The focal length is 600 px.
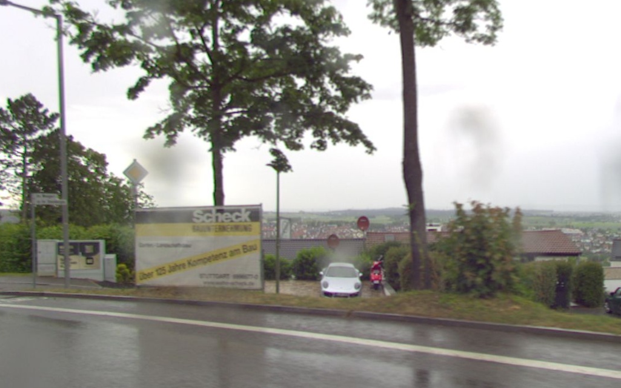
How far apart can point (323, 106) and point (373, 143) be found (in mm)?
1468

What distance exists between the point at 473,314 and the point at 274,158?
8.31 metres

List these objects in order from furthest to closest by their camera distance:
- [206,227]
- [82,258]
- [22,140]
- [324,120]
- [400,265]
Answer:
[22,140] > [82,258] > [400,265] > [324,120] > [206,227]

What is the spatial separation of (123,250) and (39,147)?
48418mm

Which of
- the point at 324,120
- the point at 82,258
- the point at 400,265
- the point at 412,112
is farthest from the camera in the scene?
the point at 82,258

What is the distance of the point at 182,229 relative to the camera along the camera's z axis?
1413cm

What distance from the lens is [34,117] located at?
7431 centimetres

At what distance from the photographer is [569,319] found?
7174 mm

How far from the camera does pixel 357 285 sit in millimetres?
25867

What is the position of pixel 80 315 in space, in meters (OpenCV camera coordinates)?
(-4.06, 2.14, 11.50)

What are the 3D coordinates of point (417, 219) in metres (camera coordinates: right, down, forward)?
(1.85, 0.42, 10.31)

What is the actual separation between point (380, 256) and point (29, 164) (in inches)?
2232

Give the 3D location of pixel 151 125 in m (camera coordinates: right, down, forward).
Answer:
(-4.01, -1.70, 16.52)

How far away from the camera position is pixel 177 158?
49.3 ft

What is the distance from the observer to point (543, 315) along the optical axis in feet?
25.0

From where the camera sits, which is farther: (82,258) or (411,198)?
(82,258)

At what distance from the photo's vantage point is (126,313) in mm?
11222

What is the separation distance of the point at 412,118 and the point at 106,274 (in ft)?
67.7

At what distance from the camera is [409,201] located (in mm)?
10358

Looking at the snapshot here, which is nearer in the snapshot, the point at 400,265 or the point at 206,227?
the point at 206,227

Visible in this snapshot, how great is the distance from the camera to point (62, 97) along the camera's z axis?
62.7 feet

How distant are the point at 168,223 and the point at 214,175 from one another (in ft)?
4.92

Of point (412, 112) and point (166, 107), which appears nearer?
point (412, 112)
